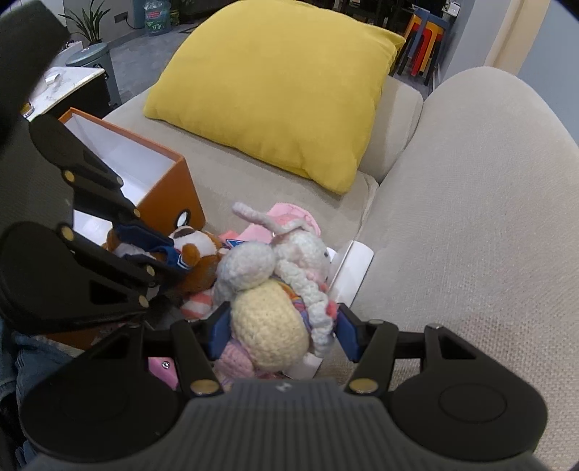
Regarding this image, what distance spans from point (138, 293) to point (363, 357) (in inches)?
5.52

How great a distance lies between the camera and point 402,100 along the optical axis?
0.465 meters

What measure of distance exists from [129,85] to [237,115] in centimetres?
164.5

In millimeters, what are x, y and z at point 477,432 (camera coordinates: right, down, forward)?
(39, 38, 35)

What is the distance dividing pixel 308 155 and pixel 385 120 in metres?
0.216

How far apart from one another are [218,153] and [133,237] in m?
0.286

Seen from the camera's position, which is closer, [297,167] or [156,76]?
[297,167]

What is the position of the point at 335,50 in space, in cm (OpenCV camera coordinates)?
(7.5, -31.5, 35.2)

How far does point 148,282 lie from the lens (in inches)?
6.18

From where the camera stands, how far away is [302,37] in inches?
14.13

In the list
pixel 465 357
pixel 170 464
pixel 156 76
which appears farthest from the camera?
pixel 156 76

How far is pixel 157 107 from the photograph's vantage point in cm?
43.0

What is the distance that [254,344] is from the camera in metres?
0.117

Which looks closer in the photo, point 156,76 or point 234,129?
point 234,129

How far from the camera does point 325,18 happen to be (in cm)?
37.2

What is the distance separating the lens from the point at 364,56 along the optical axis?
0.356 m

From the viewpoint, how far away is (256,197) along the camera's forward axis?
38.1 cm
